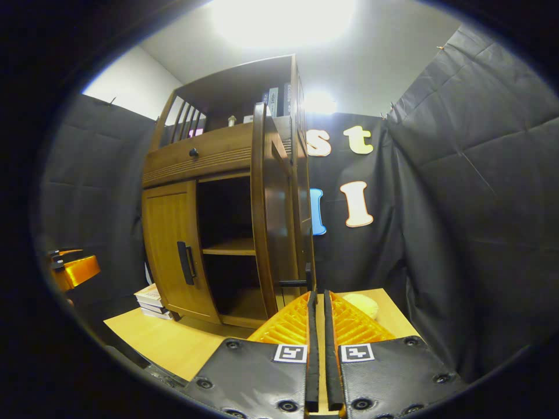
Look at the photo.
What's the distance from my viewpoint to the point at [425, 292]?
It's 64.7 cm away.

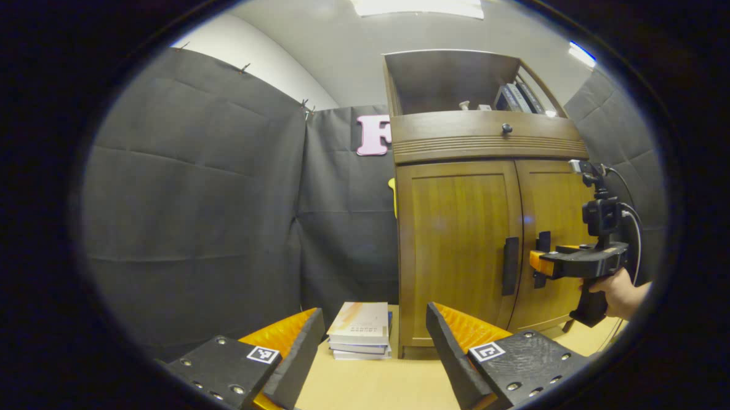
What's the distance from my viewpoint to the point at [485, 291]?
It's 35.3 cm away.

